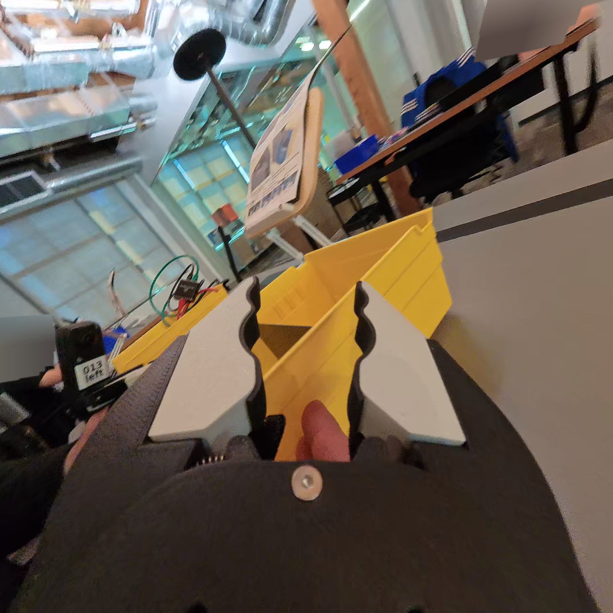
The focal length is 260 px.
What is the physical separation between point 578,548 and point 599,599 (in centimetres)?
1.6

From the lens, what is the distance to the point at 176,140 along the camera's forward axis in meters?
3.939

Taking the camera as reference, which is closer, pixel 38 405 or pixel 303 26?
pixel 38 405

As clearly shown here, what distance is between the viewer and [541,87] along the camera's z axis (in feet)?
3.570

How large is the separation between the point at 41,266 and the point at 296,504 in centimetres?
592.5

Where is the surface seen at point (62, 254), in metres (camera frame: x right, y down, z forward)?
(-4.092, -0.865, 4.312)

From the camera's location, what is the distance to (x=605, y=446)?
0.441 ft

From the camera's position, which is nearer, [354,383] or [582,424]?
[354,383]

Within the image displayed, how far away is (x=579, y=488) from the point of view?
0.421 feet

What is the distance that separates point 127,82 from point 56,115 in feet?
3.915

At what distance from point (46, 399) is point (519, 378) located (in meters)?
2.701

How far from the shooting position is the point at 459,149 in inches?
64.96

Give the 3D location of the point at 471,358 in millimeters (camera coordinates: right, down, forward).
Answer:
(140, 44, 219)

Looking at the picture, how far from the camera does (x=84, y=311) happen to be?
4.418 meters

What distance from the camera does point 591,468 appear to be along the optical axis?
0.131 metres

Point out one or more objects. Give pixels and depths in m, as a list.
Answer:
- document stand (282,159): 0.567 m
- small black switch (186,289): 0.697 m

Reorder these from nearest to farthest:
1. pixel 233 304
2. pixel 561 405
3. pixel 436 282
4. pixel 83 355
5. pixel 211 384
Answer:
pixel 211 384 → pixel 233 304 → pixel 561 405 → pixel 436 282 → pixel 83 355

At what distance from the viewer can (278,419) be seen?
0.134m
